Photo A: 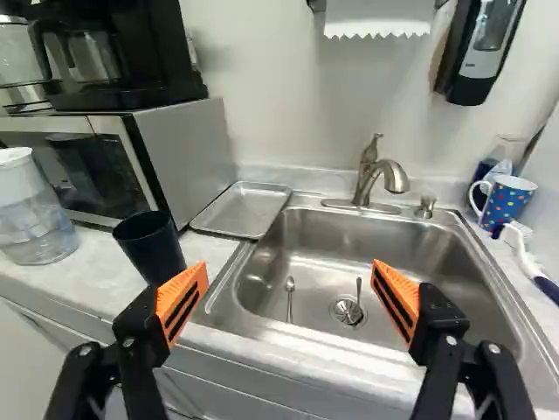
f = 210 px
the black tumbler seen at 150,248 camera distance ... 34 cm
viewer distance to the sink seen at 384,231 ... 68 cm
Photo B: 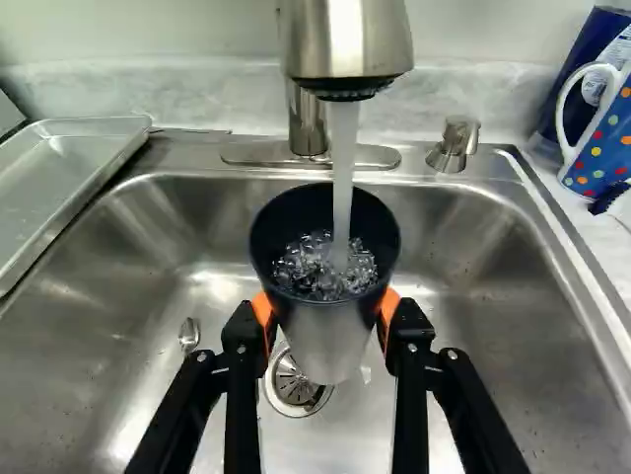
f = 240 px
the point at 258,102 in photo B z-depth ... 37 cm
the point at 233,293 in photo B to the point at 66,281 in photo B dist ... 22 cm
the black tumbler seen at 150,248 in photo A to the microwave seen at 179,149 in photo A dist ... 30 cm
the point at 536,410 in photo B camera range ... 23 cm
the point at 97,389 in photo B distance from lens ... 30 cm
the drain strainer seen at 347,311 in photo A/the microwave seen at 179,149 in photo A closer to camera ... The microwave
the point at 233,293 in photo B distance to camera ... 44 cm
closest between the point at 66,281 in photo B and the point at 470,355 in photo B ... The point at 66,281 in photo B
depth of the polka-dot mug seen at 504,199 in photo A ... 53 cm
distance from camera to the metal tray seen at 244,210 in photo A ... 71 cm
